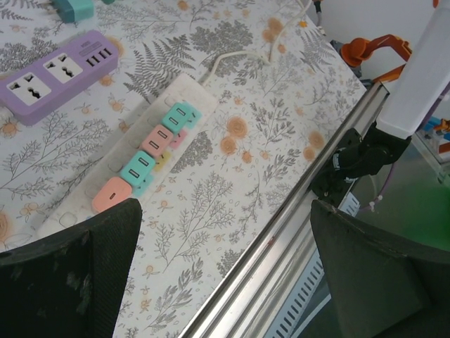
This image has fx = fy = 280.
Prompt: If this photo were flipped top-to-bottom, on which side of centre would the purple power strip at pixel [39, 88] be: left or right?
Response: Left

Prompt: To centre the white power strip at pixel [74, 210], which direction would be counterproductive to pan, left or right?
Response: Right

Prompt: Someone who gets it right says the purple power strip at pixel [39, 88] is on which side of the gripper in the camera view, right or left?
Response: Left

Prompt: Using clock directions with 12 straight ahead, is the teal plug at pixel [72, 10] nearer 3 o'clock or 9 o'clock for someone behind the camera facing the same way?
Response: 9 o'clock

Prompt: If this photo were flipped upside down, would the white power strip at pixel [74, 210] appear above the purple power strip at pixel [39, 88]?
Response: Yes

